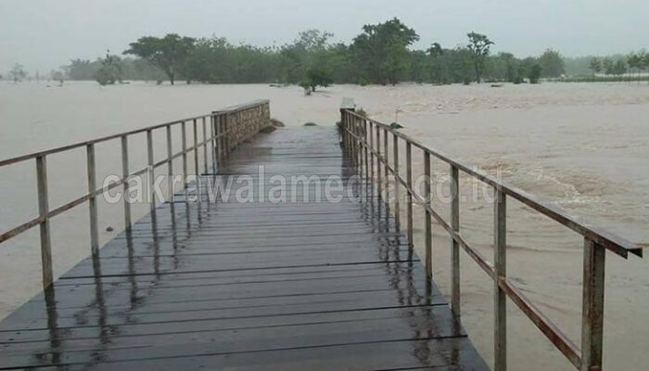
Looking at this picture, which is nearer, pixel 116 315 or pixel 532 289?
pixel 116 315

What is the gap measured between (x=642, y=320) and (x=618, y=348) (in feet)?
2.32

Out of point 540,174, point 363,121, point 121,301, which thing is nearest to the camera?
point 121,301

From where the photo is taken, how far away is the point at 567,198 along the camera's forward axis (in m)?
11.1

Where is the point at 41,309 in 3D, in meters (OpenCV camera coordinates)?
(-1.55, 0.68, 4.09)

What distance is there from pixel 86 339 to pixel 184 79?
77.9m

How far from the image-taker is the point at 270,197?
8078mm

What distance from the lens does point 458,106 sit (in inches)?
1670

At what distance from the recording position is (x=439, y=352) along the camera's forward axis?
3.37m

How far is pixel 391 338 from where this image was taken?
3.55 m

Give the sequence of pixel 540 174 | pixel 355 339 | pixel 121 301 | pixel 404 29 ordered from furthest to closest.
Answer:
pixel 404 29, pixel 540 174, pixel 121 301, pixel 355 339

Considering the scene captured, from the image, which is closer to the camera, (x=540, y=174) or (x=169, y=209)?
(x=169, y=209)

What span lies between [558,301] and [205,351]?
3762 millimetres

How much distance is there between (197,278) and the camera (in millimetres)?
4676

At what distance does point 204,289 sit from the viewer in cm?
441

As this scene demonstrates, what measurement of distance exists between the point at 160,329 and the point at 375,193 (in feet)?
15.3

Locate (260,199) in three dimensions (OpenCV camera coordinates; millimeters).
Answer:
(-670, 152, 7902)

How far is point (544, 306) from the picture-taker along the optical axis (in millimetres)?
6121

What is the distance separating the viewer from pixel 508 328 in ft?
18.3

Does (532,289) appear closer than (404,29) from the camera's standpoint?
Yes

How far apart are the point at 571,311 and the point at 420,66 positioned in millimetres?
67185

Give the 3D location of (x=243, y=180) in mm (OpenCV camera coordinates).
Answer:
(-1031, -65, 9516)

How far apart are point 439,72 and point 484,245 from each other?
67933 millimetres
